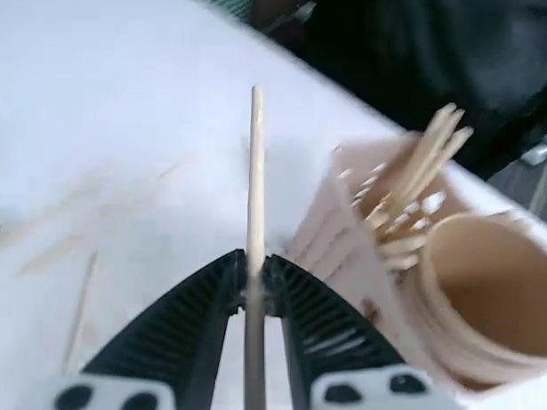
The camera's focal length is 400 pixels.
> Would the basket near 342,231 be more than 0.3 m from the camera in this shot?
no
> Need the closer of the spot at 91,192 and the cups near 475,286 to the camera. Reply in plain English.
Of the spot at 91,192 and the cups near 475,286, nearest the camera position is the cups near 475,286.
> Tell me by how much the spot at 426,125 is farther from the camera than the spot at 25,222. Reply in plain English.
Compared with the spot at 25,222, the spot at 426,125 is farther from the lens by 0.416 m.
> Depth reading at the spot at 120,323? Reply in plain English.
The spot at 120,323 is at a depth of 0.314 m.
> Estimate the camera's range to the spot at 246,169. Reply in plain English.
In this image, the depth of the spot at 246,169 is roughly 0.412 m.
> When you look at this photo, can you tell me which of the two, the spot at 314,325 or the spot at 499,261, is positioned farther away from the camera that took it? Reply in plain English.
In this photo, of the spot at 314,325 and the spot at 499,261, the more distant one is the spot at 499,261.
> what's the real distance the spot at 246,169 to the cups near 475,286
Reply in plain English.
Measured in 3D, the distance from the spot at 246,169 to the cups near 475,286 is 0.245 m.
> Next, the distance between the spot at 91,192 and the basket near 342,231. Reply in plain English.
From the spot at 91,192 to the basket near 342,231 it is 0.243 m.
